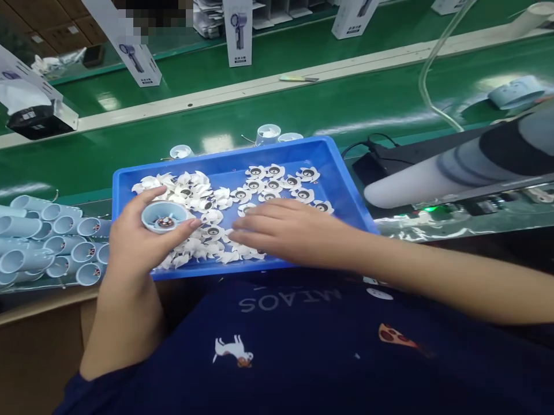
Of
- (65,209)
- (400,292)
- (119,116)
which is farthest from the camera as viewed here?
(119,116)

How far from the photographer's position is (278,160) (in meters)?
0.437

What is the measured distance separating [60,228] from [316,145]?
1.938 ft

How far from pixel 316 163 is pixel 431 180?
0.708ft

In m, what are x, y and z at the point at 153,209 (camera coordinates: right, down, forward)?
(-0.149, 0.004, 0.191)

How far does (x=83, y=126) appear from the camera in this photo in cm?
43.9

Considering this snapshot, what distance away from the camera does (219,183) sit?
405 mm

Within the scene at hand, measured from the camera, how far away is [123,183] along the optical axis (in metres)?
0.316

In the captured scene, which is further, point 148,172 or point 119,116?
point 119,116

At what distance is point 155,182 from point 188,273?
24.6 cm

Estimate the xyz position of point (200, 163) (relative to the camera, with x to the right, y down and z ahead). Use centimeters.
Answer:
(-16.2, -12.7, 36.5)

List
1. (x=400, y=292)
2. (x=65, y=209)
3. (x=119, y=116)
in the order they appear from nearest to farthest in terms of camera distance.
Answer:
1. (x=400, y=292)
2. (x=65, y=209)
3. (x=119, y=116)

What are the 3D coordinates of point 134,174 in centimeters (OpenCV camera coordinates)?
(-30.2, -9.7, 32.7)

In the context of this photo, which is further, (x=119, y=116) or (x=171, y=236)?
(x=119, y=116)

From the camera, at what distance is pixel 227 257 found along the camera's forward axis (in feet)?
1.057

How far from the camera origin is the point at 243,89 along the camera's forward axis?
0.531 meters

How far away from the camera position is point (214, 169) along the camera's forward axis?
0.393 m

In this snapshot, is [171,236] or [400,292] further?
[400,292]

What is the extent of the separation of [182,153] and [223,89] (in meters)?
0.318

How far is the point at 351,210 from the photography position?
364 millimetres

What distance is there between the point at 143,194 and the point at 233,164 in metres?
0.260

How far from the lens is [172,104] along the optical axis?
0.485 m

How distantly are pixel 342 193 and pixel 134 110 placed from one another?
659 mm
